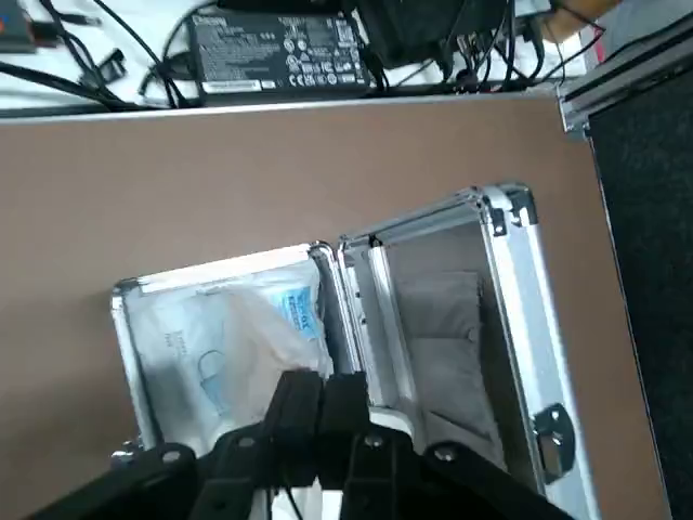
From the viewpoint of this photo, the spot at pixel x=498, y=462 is 249 millimetres away.
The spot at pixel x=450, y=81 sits 526 millimetres from the camera.
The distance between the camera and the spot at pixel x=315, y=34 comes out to 450 millimetres.
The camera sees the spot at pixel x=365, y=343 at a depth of 331 millimetres.
